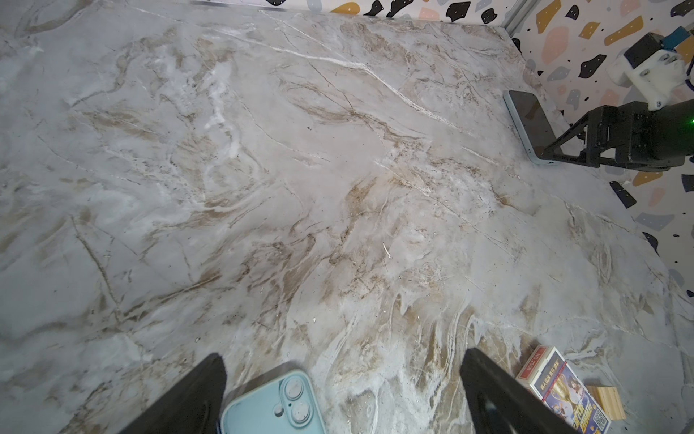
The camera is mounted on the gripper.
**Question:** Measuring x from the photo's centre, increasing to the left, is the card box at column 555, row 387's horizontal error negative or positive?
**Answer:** Negative

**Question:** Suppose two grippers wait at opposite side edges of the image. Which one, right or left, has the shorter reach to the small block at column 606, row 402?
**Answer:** Right

